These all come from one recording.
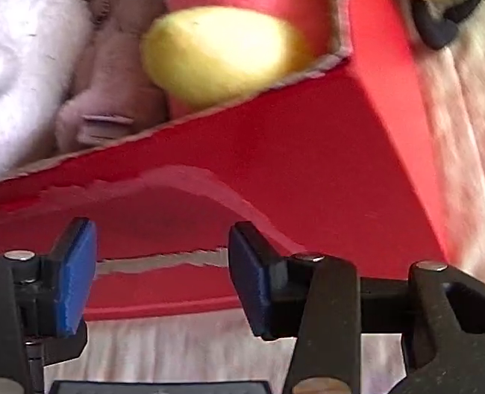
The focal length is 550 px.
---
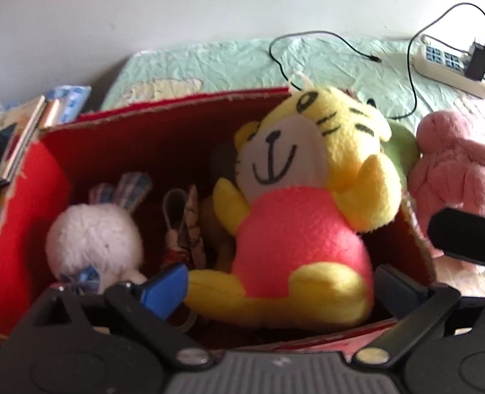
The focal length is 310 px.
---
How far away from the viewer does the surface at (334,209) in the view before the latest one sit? approx. 17.9 centimeters
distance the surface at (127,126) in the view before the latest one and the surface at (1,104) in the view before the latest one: approx. 6.2 centimeters
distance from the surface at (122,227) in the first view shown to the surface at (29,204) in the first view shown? approx. 3.4 centimeters
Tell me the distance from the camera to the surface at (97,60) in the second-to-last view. approx. 23.7 centimeters
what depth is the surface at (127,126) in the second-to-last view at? approx. 20.7 centimeters
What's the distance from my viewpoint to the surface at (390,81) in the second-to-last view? approx. 16.8 centimeters
